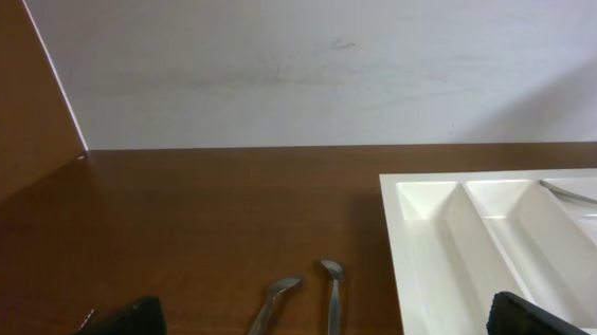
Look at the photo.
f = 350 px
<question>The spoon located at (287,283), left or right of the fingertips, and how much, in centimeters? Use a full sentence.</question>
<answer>Laterally, the spoon located at (287,283) lies away from the gripper tips by 4.1 cm left.</answer>
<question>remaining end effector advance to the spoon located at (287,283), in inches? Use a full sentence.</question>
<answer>The spoon located at (287,283) lies ahead of the gripper tips, along the gripper axis, by 7.6 in.</answer>
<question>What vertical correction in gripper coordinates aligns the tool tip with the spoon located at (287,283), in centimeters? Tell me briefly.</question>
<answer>It's 15.8 cm down in the gripper's frame.</answer>
